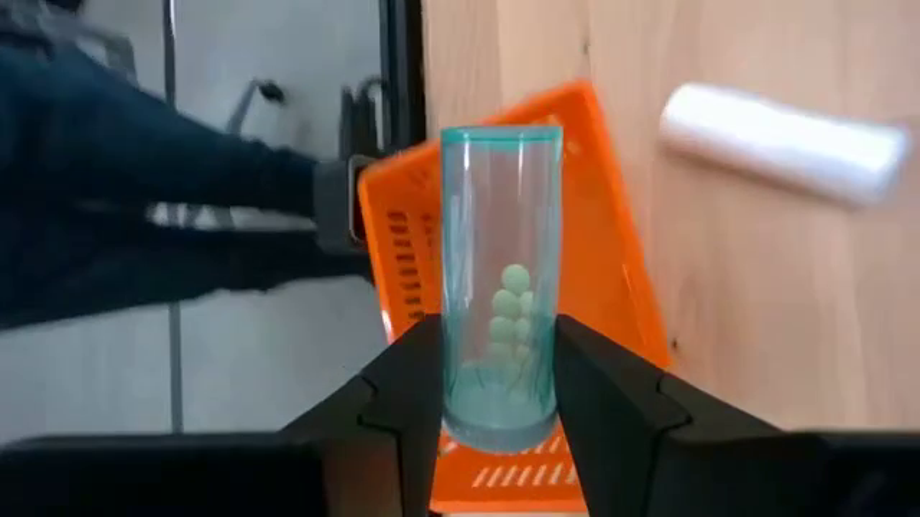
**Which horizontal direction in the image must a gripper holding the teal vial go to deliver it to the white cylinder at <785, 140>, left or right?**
Right

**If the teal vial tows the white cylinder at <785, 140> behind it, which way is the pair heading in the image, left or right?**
Left

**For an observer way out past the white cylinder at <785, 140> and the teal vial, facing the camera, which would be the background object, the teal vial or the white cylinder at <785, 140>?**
The teal vial

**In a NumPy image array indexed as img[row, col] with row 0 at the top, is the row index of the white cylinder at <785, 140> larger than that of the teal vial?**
No

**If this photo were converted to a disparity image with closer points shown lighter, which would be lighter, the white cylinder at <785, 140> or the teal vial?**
The teal vial

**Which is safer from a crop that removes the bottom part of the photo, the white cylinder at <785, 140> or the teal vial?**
The white cylinder

